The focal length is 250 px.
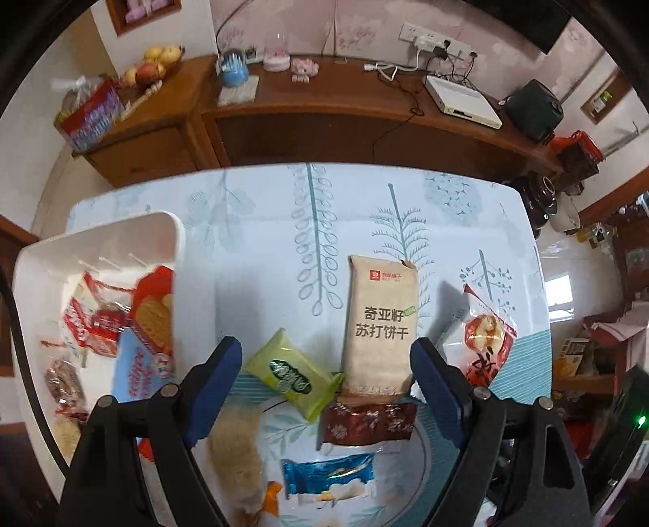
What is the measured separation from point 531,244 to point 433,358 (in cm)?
28.2

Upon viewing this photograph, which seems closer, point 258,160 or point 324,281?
point 324,281

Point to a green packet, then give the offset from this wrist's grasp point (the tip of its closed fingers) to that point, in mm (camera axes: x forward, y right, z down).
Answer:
(290, 374), offset (47, -24, 40)

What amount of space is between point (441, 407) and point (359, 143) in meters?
0.932

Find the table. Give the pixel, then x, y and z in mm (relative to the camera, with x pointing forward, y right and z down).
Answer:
(259, 226), at (216, -56, -43)

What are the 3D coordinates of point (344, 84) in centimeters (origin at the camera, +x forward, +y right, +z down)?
(69.0, 7.5, -66.8)

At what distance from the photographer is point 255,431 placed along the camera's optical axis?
172mm

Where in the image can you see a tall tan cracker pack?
[379,324]

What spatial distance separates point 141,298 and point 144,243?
0.141 ft

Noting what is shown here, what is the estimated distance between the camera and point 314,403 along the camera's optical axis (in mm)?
173

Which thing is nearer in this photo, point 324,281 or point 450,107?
point 324,281

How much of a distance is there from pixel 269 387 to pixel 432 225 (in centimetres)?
21.3

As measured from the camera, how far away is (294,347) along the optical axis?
0.191m

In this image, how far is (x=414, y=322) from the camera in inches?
8.07

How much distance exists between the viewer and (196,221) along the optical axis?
0.212 metres

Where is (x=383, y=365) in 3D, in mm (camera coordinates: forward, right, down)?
(195, 50, 76)

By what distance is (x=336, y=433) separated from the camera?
17.3 centimetres

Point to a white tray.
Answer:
[101,239]

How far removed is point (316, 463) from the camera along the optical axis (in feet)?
0.555

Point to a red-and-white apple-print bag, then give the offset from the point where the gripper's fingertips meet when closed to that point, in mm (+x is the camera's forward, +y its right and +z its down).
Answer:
(486, 345), offset (35, 133, 22)

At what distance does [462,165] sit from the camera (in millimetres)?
920

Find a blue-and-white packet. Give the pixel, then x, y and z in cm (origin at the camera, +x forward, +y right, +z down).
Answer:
(328, 476), at (16.5, 0.5, 17.6)

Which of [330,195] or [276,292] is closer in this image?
[276,292]
